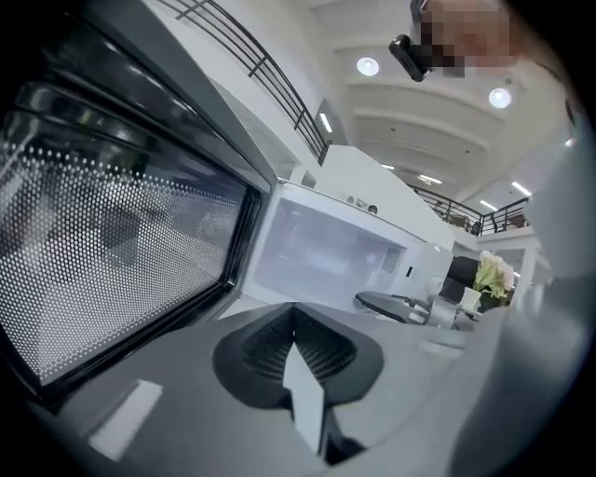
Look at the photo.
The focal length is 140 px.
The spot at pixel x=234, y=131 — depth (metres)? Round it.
0.08 metres.
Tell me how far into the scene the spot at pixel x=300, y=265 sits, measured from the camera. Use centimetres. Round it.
Maybe 27 centimetres.
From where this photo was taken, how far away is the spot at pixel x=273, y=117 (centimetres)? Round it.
Close to 208 centimetres.
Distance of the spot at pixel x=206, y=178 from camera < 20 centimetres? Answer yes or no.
yes
